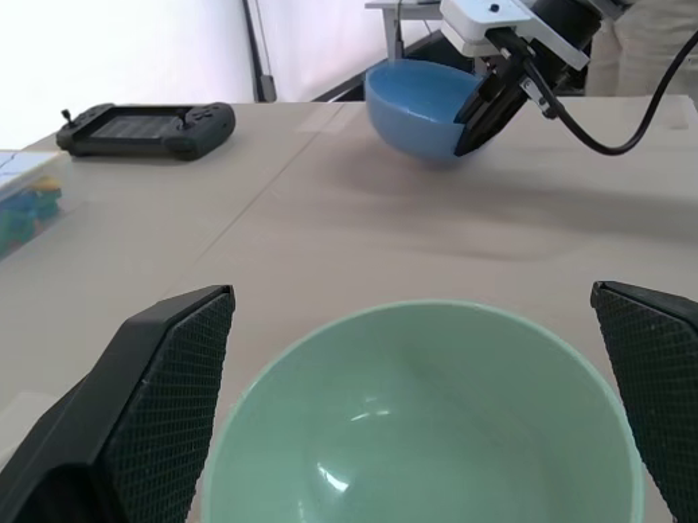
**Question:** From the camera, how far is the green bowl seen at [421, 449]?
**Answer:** Roughly 23.5 centimetres

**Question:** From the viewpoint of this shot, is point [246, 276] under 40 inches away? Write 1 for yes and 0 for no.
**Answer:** 1

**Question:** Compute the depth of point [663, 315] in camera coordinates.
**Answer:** Roughly 7.9 centimetres

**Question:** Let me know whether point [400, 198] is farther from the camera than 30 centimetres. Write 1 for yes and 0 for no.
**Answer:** 1

